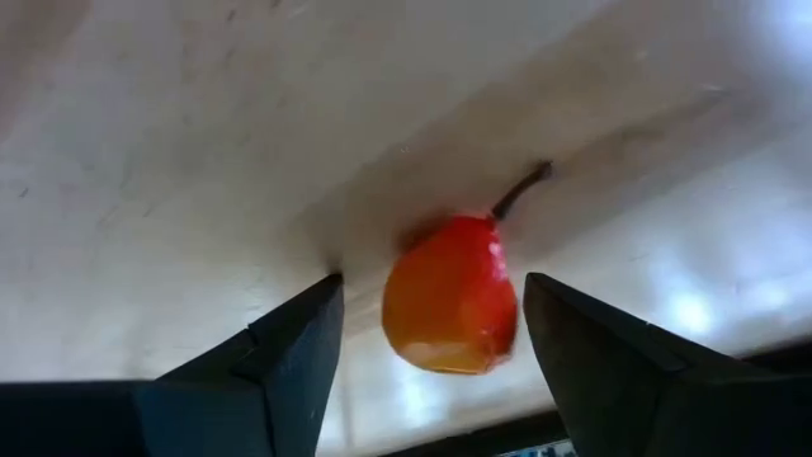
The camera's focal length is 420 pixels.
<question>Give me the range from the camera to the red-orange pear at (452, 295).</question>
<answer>~87 mm</answer>
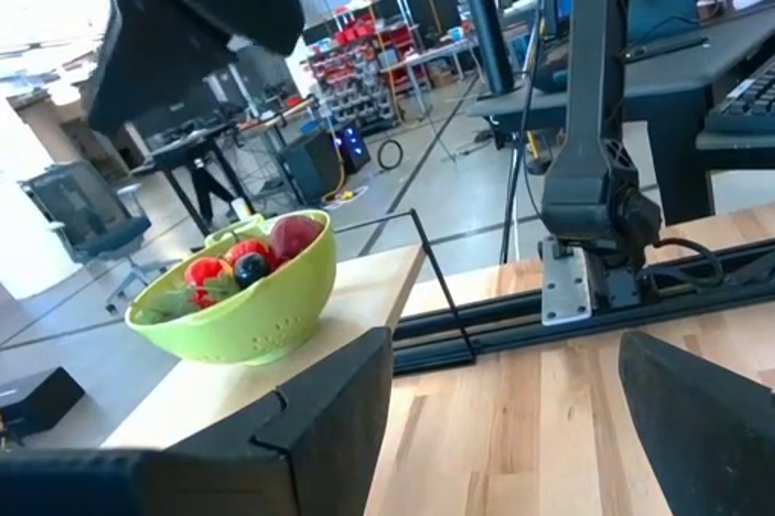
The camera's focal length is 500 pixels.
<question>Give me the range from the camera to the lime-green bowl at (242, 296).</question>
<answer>~293 mm</answer>
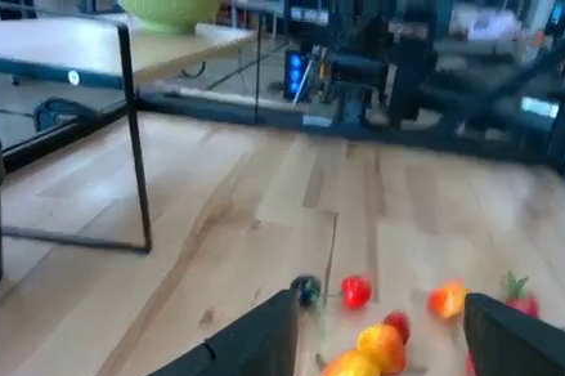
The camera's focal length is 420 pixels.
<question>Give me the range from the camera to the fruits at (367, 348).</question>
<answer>~271 mm</answer>
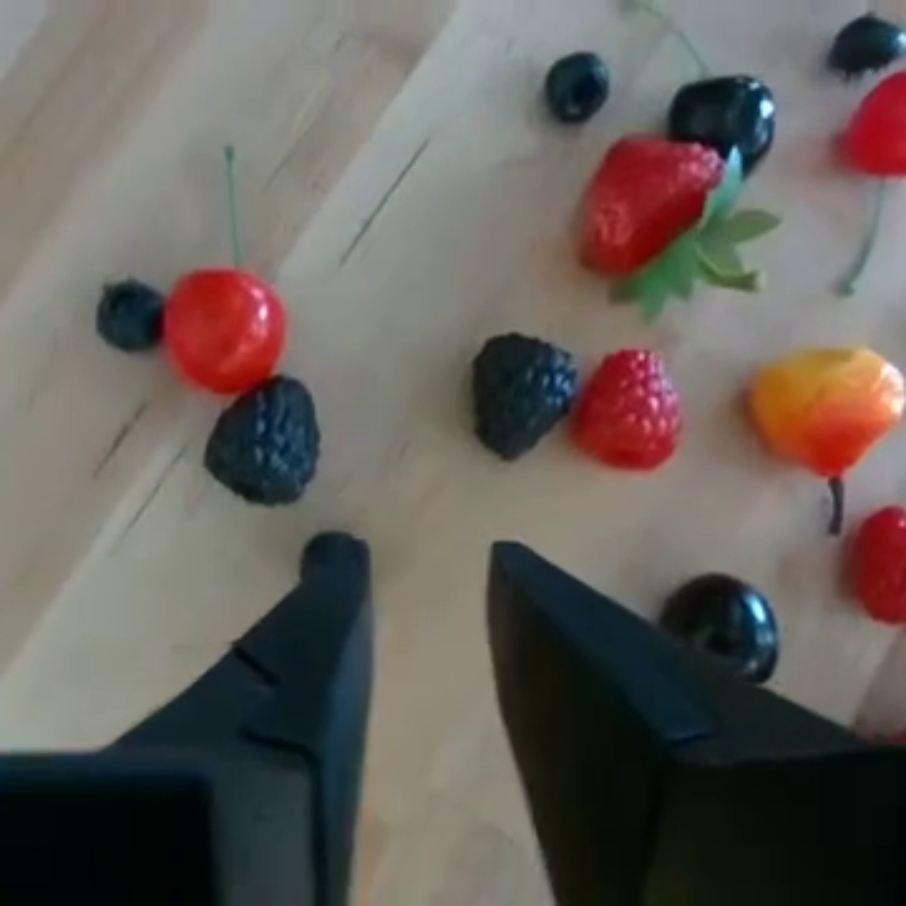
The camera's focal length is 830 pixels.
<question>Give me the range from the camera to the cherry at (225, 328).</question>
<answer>~165 mm</answer>
